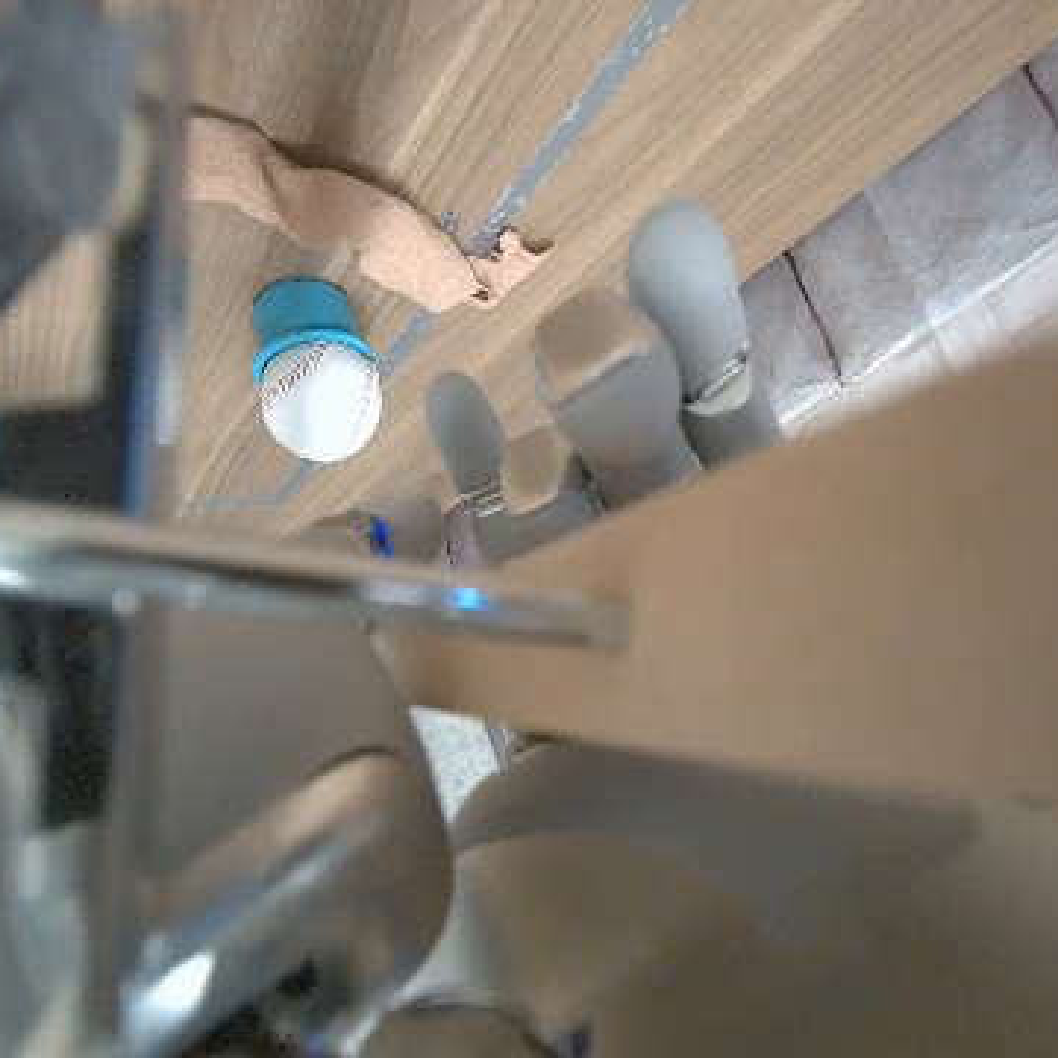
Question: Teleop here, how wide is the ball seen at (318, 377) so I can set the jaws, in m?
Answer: ~0.070 m

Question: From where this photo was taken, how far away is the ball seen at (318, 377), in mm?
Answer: ~387 mm

